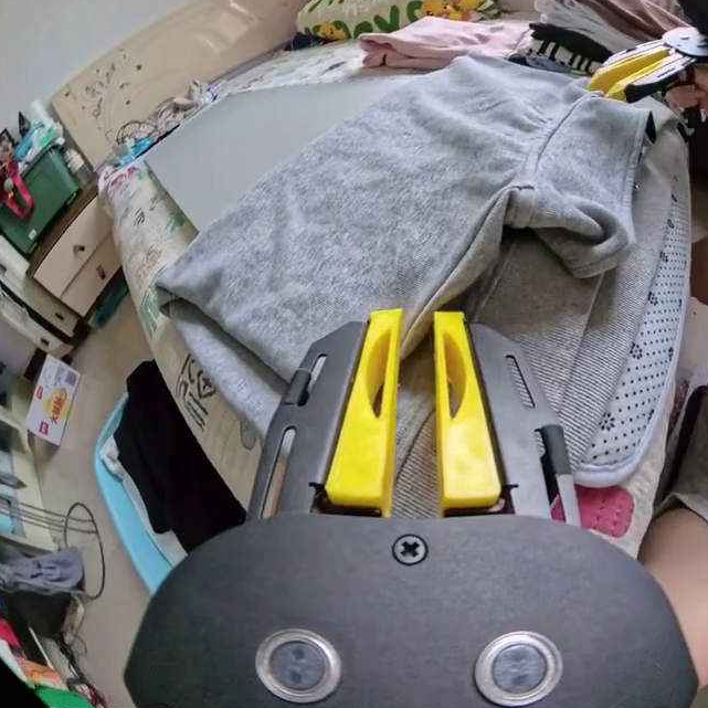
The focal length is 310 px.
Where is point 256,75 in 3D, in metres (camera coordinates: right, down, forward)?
(-0.696, -1.623, 1.367)

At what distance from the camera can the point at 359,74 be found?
720mm

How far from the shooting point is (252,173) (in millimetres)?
510

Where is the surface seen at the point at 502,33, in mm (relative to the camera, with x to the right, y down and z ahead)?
(378, -913, 498)

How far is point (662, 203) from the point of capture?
18.8 centimetres

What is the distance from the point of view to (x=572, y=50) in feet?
1.12

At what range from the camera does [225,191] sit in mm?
516

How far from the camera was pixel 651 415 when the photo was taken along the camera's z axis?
14.6 cm

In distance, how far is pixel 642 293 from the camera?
0.556 ft

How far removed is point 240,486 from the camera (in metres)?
0.28

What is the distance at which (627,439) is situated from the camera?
0.15 metres
